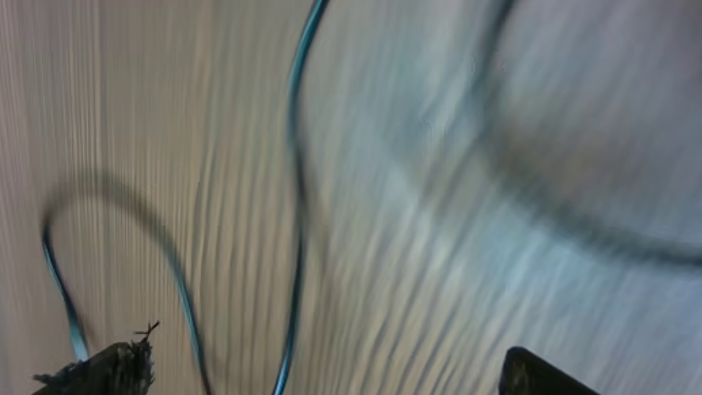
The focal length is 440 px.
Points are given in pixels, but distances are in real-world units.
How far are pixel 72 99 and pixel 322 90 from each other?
0.187m

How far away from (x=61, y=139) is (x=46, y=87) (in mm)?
36

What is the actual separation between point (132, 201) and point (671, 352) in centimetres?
29.3

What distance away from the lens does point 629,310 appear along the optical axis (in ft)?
0.572

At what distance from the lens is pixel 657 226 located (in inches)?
6.44

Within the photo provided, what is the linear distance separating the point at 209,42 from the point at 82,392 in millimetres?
196

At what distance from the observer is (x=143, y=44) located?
0.799 feet

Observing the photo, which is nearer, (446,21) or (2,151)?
(446,21)

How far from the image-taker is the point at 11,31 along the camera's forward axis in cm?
29.1

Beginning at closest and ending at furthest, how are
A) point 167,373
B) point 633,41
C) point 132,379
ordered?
point 132,379
point 633,41
point 167,373

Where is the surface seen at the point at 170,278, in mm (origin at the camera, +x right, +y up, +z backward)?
(-120, -54, -284)

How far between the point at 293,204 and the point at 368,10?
99mm

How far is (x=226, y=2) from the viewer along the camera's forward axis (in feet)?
0.705

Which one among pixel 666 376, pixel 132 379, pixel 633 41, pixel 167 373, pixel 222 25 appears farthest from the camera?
pixel 167 373

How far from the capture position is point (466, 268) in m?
0.197

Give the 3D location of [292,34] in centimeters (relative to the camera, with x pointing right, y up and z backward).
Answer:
(-2.7, 7.6, -20.5)

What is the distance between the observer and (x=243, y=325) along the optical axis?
0.267 meters

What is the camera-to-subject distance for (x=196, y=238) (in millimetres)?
265

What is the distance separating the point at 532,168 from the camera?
0.578ft

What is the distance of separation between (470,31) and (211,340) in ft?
0.775

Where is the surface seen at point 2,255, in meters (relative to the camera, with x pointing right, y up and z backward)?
(-0.314, -0.052, -0.375)

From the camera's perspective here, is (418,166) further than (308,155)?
No

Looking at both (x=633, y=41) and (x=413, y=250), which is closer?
(x=633, y=41)
